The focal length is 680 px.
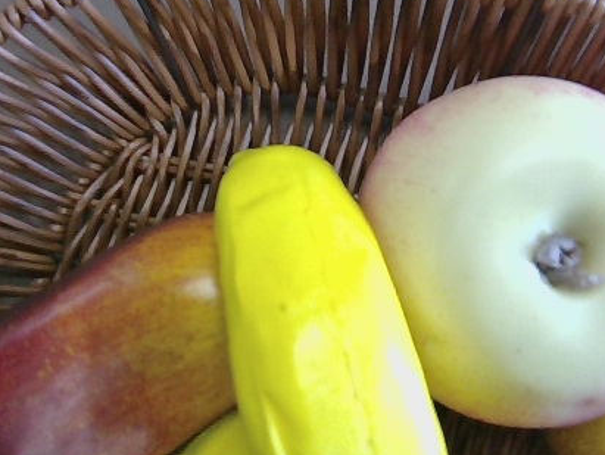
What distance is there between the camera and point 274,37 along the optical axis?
7.59 inches

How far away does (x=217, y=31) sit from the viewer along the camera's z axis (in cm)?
19.3

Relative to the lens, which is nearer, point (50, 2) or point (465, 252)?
point (465, 252)

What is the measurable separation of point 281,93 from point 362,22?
38 mm

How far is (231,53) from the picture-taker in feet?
0.65

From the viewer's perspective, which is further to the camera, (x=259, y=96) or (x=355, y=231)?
(x=259, y=96)

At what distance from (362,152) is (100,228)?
88mm

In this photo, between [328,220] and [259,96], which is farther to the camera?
[259,96]

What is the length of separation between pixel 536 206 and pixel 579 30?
0.186 ft

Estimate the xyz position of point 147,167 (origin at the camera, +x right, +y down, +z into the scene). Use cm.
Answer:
(-4.9, -1.9, 21.4)

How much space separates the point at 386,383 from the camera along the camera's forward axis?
125mm

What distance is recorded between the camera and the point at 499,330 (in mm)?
135

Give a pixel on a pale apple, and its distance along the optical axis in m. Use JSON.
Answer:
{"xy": [538, 251], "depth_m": 0.134}

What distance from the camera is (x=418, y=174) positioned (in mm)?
143

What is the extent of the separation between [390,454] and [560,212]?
57 mm

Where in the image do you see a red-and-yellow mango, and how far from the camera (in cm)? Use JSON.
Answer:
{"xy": [65, 390], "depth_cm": 16.6}

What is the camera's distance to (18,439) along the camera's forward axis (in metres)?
0.17

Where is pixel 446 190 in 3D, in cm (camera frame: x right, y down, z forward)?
(2.9, -0.8, 13.9)

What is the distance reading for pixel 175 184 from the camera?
21.5 centimetres
